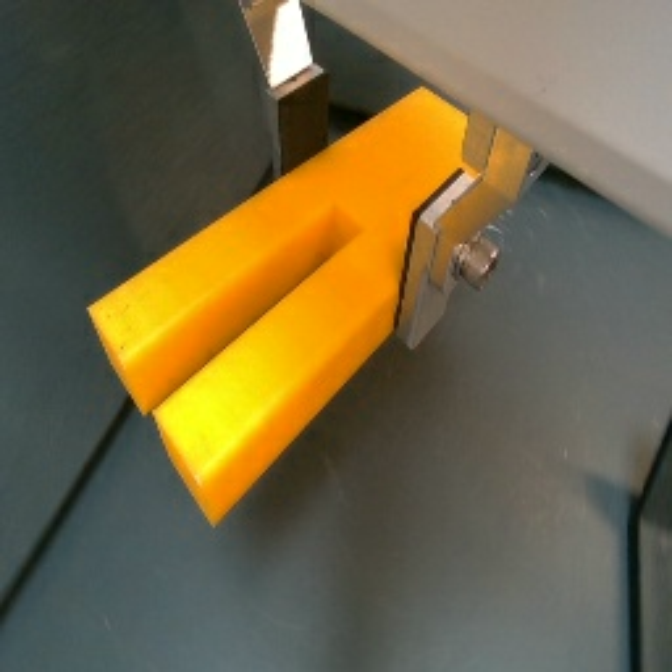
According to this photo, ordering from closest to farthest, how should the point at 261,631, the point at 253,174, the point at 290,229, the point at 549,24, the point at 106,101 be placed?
the point at 549,24, the point at 290,229, the point at 261,631, the point at 106,101, the point at 253,174

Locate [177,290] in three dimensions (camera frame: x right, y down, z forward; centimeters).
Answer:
(-4.0, -1.0, 10.9)

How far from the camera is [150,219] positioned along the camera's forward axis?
195 mm

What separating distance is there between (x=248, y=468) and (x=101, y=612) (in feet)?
0.321

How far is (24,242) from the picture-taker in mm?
159

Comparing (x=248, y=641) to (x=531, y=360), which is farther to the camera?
(x=531, y=360)

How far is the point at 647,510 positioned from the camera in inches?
6.00

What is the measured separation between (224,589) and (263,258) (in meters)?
0.096

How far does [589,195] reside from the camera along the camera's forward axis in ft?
0.799

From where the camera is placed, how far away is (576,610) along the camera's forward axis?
147mm

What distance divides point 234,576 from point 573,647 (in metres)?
0.122

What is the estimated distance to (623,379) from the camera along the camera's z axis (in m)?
0.188

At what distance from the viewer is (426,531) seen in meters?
0.160

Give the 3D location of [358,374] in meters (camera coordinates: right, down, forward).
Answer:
(0.014, 0.012, 0.192)

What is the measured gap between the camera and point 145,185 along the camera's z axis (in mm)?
194

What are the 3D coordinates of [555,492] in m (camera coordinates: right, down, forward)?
(0.092, 0.047, 0.166)

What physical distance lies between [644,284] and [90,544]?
27.7 cm

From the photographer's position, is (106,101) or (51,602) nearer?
(51,602)

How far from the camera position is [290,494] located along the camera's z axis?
6.62 inches

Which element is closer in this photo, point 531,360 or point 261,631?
point 261,631

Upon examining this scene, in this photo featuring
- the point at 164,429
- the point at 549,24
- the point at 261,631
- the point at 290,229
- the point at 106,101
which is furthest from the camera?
the point at 106,101

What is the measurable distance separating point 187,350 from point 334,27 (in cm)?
22.6

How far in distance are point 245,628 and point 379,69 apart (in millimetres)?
247
